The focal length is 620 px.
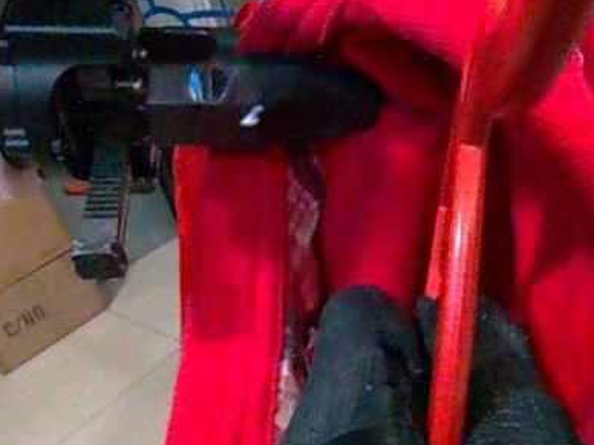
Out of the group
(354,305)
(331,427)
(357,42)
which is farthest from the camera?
(357,42)

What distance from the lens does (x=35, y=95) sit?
17.7 cm

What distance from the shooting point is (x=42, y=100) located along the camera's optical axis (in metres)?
0.178

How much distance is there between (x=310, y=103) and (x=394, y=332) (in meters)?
0.112

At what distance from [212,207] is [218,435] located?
0.227 ft

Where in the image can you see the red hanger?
(464, 274)

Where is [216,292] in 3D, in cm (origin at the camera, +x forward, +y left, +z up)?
(19.6, 2.5, -2.2)

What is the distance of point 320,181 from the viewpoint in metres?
0.198

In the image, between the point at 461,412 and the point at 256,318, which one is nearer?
the point at 461,412

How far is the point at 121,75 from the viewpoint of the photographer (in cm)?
18.1

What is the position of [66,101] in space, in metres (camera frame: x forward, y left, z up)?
(0.186, 0.065, 0.034)

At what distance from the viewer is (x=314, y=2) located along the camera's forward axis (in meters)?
0.164

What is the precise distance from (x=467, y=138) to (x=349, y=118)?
0.358ft

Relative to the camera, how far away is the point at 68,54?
17.7 centimetres

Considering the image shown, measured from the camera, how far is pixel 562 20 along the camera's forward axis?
5.4cm

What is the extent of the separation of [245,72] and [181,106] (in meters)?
0.020

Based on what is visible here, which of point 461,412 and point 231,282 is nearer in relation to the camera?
point 461,412

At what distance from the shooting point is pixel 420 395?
66mm
